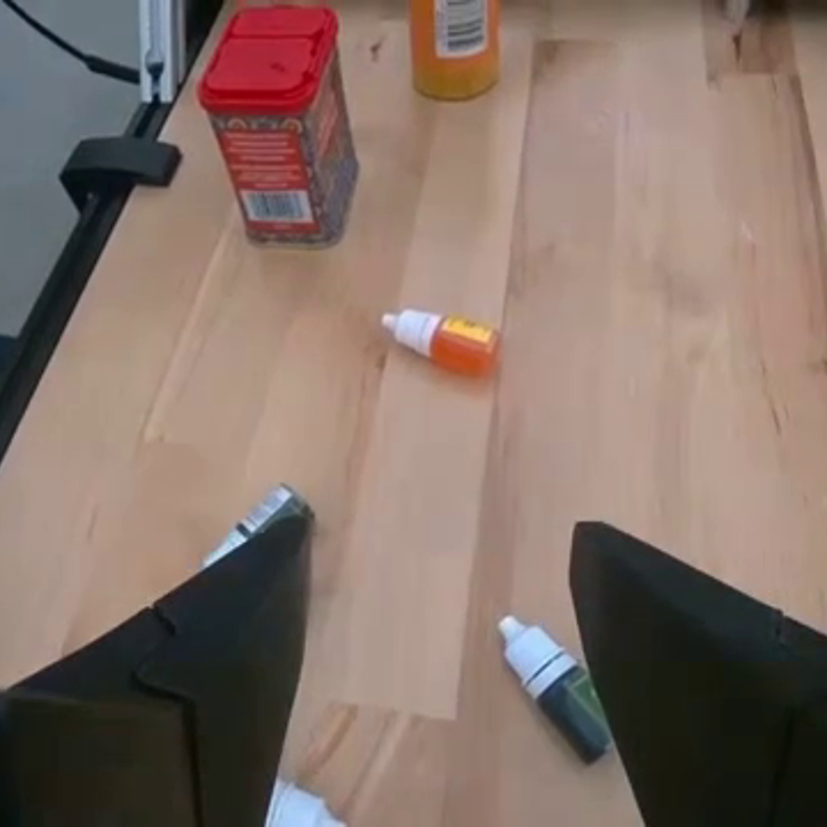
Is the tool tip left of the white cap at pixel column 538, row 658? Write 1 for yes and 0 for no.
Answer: 1
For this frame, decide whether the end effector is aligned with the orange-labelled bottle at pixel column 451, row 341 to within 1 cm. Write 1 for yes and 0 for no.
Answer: 0
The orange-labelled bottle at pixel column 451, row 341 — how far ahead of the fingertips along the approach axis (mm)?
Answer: 192 mm more.
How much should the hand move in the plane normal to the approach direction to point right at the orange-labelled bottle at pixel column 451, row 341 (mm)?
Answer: The gripper should go 14 mm right and 20 mm down.
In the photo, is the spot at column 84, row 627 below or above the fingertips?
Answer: In the photo, the spot at column 84, row 627 is below the fingertips.
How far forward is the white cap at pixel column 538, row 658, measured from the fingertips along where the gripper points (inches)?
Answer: 3.7 in forward.
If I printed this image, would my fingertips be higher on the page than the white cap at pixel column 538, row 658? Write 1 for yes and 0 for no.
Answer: 1.
